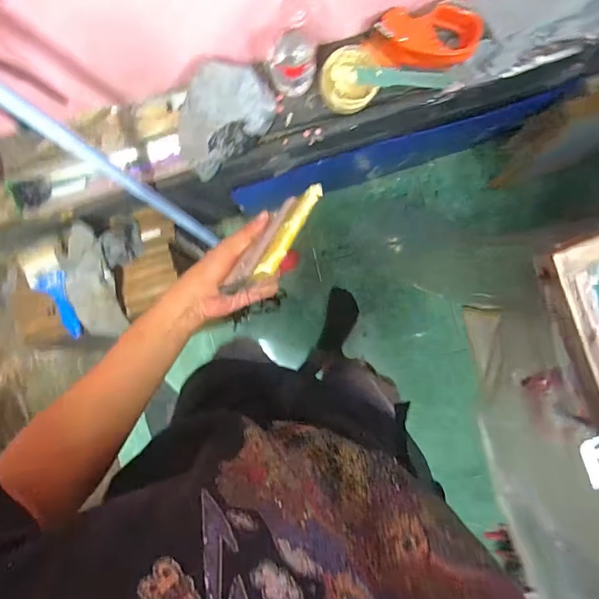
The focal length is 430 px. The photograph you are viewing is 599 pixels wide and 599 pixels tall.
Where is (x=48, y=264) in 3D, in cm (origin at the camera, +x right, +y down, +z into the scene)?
(-56.4, -8.1, 92.5)

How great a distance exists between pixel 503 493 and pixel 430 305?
77.6 cm

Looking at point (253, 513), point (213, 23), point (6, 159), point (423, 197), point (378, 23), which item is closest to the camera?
point (253, 513)

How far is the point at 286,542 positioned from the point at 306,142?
61.6cm

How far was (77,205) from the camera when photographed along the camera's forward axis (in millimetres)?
728

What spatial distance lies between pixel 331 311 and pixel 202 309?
1.041 meters

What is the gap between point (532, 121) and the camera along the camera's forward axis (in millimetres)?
1211

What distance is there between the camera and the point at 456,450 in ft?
4.732

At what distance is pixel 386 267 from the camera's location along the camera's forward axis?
1.490 meters

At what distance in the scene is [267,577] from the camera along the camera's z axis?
23.8 centimetres

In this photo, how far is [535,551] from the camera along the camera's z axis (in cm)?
75.0

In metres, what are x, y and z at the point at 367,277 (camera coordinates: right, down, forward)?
(0.231, -0.083, 1.504)

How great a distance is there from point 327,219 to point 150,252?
0.675m

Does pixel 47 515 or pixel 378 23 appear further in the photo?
pixel 378 23

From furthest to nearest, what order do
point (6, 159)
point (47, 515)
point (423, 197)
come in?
point (423, 197), point (6, 159), point (47, 515)

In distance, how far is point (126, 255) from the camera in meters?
0.883

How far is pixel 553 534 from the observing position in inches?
28.08

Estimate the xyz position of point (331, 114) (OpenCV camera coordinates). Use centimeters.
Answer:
(5.4, -31.4, 69.8)

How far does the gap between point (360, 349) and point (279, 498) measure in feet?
4.188

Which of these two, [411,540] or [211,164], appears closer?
[411,540]

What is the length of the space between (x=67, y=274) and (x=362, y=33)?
0.724 meters

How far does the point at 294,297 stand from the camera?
1490 mm

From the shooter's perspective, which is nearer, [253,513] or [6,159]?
[253,513]
